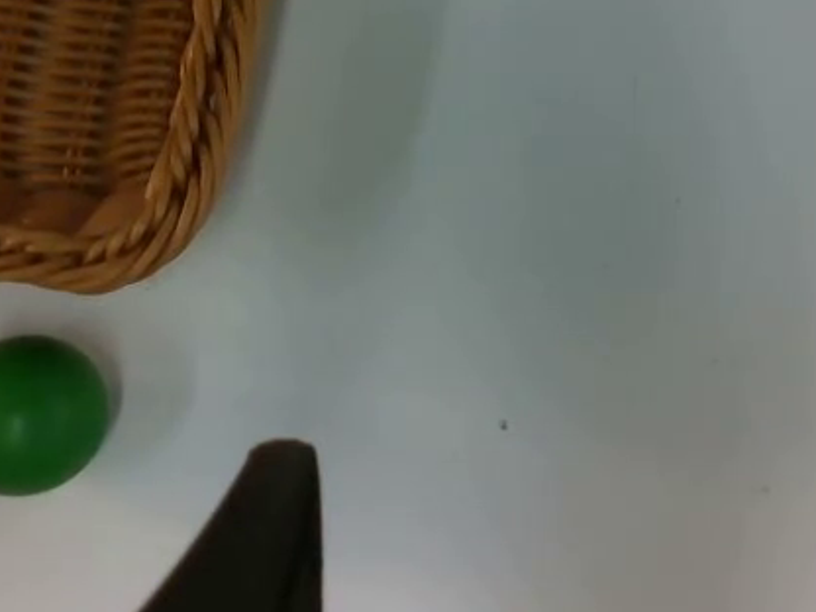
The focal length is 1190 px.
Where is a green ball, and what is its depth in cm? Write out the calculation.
Position in the image: (24, 416)
Endpoints: (26, 336), (26, 495)
Apparent size = 495 − 336 = 159 px
Real size ≈ 4.3 cm
Depth = focal length × real size / apparent size = 1190 × 4.3 / 159 = 32.2 cm
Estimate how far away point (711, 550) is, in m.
0.333
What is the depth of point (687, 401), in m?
0.343
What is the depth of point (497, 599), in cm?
33.3
